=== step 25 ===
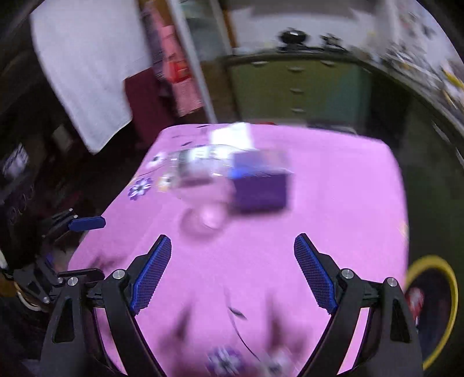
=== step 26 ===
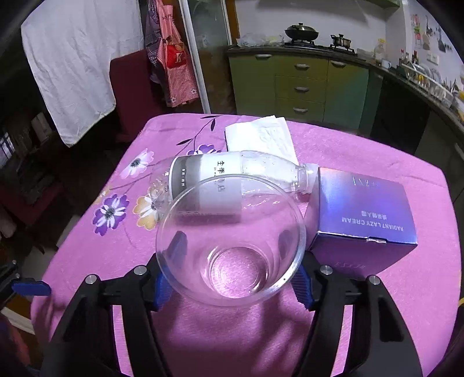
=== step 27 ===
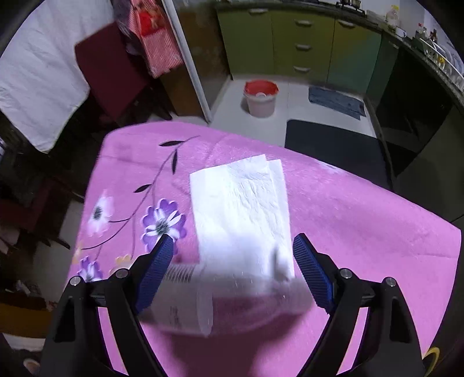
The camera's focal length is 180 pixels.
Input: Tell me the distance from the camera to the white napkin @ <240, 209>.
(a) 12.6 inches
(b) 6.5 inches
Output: b
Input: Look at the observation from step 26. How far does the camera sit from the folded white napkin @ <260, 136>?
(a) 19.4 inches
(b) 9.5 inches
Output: b
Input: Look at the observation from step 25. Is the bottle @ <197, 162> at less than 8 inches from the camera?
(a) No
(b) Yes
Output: a
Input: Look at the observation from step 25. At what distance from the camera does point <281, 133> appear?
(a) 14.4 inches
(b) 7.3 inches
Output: a
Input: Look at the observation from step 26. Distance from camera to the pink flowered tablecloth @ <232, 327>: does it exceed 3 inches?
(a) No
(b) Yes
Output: b
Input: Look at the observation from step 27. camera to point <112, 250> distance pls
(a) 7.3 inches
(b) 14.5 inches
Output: a
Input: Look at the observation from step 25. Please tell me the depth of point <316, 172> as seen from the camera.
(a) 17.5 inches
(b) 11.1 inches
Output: b
